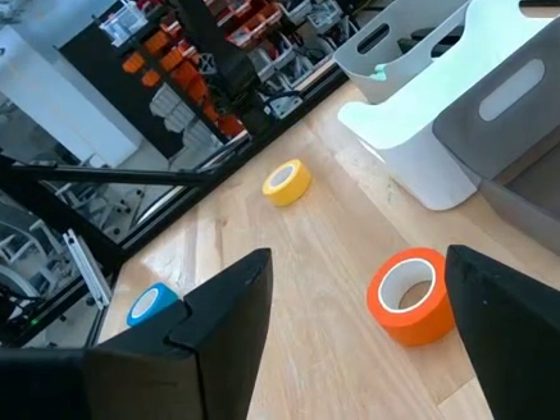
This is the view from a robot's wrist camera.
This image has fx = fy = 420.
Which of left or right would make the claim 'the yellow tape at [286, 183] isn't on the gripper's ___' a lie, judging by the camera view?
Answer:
left
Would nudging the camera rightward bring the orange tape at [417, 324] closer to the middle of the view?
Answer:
yes
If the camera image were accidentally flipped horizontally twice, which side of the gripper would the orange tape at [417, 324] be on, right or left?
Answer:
right
